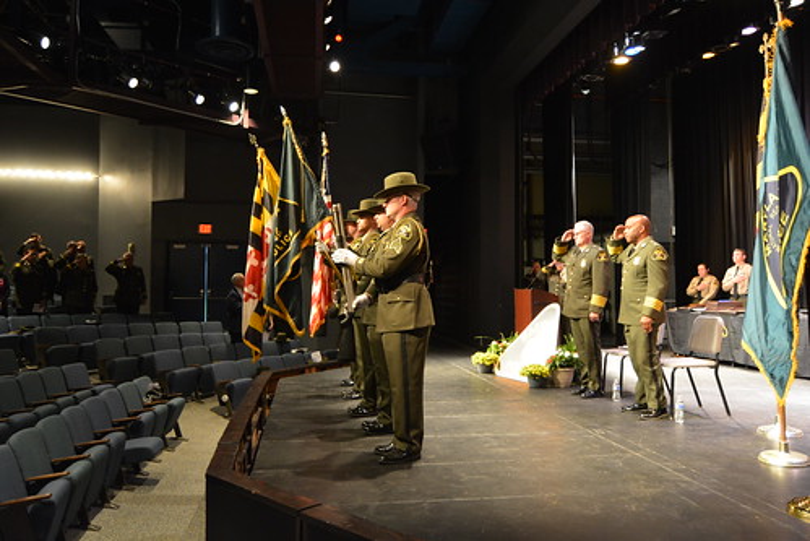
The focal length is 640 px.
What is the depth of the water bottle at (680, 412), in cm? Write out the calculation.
Opposite edges: (679, 399), (679, 423)
Physical size: about 17.7 cm
Apparent size = 423 - 399 = 24 px
Distance = focal length * physical size / apparent size = 640 * 17.7 / 24 = 472.0 cm
